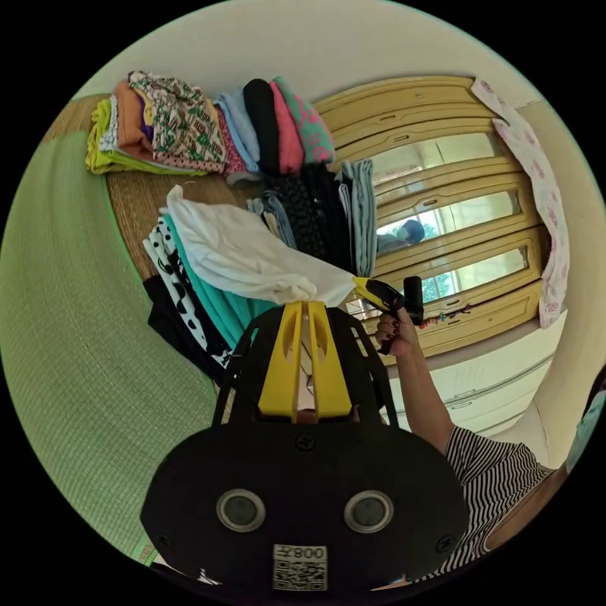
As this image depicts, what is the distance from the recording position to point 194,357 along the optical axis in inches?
7.76

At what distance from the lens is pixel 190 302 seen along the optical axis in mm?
190

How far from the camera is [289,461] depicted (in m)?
0.04

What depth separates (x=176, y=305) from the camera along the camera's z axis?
18.2 centimetres

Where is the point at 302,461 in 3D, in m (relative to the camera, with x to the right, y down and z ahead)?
(-0.001, 0.045, 0.041)

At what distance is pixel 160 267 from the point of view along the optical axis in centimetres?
17.2

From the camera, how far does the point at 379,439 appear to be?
45 millimetres

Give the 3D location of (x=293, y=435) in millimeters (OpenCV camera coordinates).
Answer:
(-4, 40, 48)

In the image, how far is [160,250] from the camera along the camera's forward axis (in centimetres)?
17.4

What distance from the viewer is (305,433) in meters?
0.05

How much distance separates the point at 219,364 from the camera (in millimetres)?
213

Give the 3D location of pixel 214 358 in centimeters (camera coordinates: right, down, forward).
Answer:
(-11.7, 6.3, 20.6)
